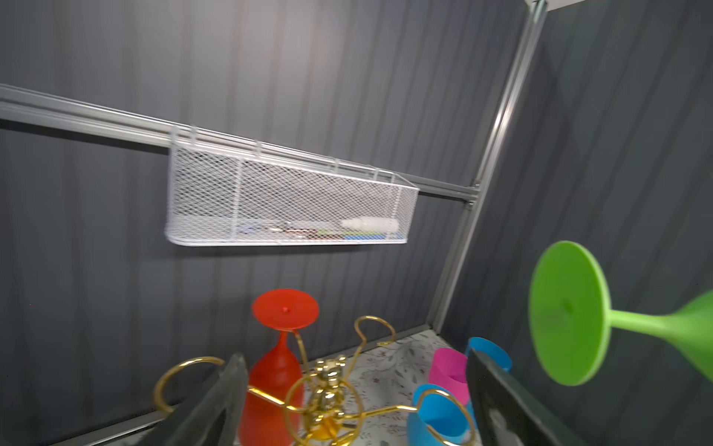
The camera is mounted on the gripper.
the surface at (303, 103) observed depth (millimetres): 432
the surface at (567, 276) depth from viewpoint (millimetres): 146
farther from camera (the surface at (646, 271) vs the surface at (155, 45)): surface at (646, 271)
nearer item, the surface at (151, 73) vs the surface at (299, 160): surface at (151, 73)
